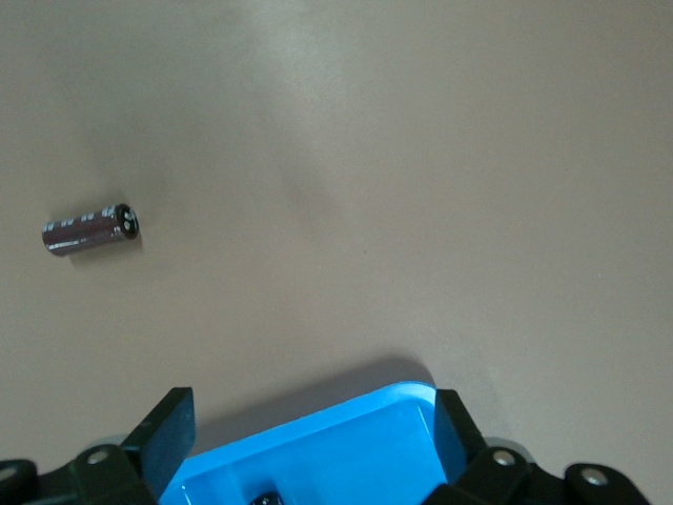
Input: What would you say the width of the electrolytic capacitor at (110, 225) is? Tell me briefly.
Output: From the image, the width of the electrolytic capacitor at (110, 225) is estimated at 2.5 cm.
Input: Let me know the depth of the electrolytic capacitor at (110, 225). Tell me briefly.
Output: The distance between the lens and the electrolytic capacitor at (110, 225) is 30.6 cm.
